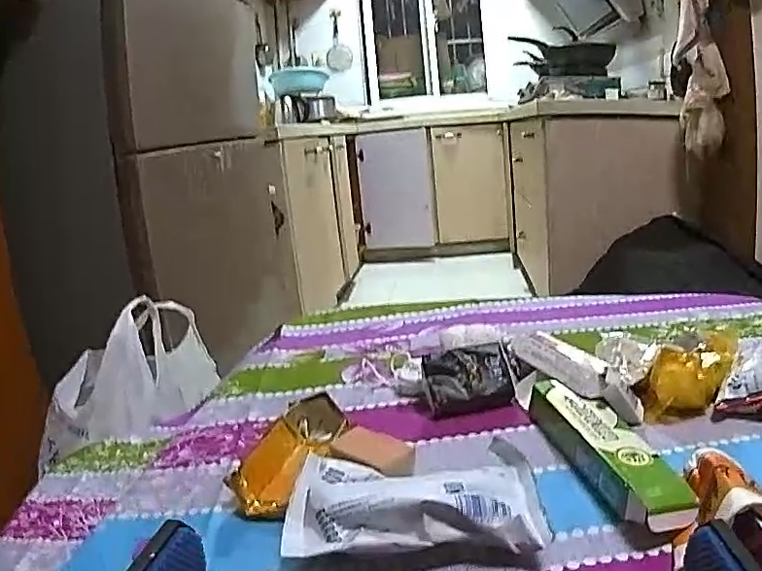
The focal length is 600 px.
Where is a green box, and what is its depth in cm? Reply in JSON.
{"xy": [606, 461], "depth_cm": 32.2}
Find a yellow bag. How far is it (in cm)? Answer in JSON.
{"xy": [684, 374], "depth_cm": 40.4}
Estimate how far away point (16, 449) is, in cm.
80.8
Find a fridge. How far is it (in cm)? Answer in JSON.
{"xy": [175, 59], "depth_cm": 92.3}
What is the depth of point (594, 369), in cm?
42.6
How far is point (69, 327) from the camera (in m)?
0.916
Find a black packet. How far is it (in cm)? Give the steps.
Position in the image: (471, 379)
Opposite edges: (421, 387), (515, 372)
Apparent size = √((515 − 421)² + (387 − 372)²) = 95 px
True size ≈ 7.1 cm
Depth = focal length × true size / apparent size = 600 × 7.1 / 95 = 44.8 cm
